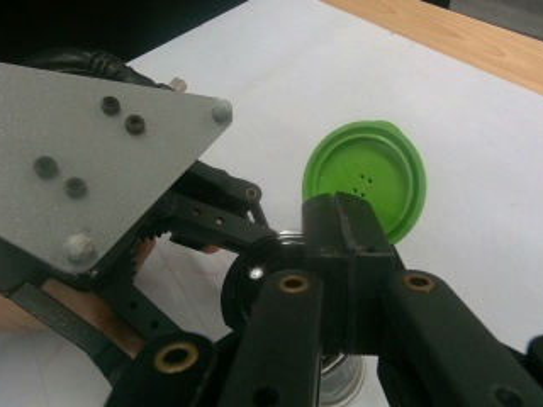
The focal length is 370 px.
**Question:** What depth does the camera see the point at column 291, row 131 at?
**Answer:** The point at column 291, row 131 sits about 12.0 in away.

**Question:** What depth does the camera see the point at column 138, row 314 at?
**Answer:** The point at column 138, row 314 sits about 5.1 in away.

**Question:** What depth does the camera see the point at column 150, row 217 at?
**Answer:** The point at column 150, row 217 sits about 5.6 in away.

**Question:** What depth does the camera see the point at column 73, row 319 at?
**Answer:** The point at column 73, row 319 sits about 4.7 in away.

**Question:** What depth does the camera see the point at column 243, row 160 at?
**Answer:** The point at column 243, row 160 sits about 11.6 in away.

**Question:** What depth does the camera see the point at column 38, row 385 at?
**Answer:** The point at column 38, row 385 sits about 8.7 in away.

